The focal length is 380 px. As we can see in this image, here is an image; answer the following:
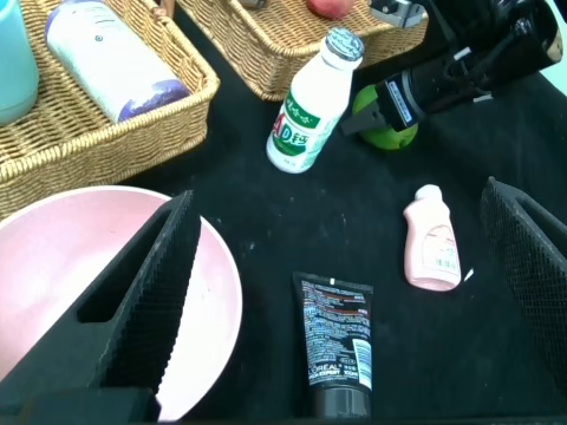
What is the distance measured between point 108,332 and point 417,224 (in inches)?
13.55

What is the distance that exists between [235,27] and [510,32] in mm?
258

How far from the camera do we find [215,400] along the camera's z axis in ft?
0.88

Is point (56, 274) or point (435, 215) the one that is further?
point (435, 215)

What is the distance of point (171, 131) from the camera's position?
31.9cm

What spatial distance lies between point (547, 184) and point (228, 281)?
1.572 ft

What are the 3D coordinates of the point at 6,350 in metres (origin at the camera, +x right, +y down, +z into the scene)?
(-0.160, 0.080, 0.231)

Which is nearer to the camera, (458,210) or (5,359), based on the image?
(5,359)

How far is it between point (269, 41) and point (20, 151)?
0.23 metres

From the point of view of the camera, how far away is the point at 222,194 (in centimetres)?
34.8

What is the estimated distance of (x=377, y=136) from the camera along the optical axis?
0.41 m

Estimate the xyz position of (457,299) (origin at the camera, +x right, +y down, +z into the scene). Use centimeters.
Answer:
(17.3, 8.6, 36.6)

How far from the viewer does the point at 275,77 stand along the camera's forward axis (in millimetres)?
398

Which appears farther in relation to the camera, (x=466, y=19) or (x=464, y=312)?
(x=464, y=312)

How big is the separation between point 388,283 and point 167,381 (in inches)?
8.00

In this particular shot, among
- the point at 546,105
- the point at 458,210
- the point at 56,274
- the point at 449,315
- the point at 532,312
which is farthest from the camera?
the point at 546,105

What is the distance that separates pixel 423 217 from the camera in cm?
37.6

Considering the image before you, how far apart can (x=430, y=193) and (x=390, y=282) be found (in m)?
0.11

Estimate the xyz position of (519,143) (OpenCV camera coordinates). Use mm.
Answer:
(342, -100, 528)

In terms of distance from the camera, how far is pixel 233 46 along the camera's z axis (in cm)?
41.4

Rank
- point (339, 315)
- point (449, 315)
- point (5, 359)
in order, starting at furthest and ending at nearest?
1. point (449, 315)
2. point (339, 315)
3. point (5, 359)

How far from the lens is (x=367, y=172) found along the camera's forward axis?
0.41m

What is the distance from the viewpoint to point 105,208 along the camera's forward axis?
25.3 cm
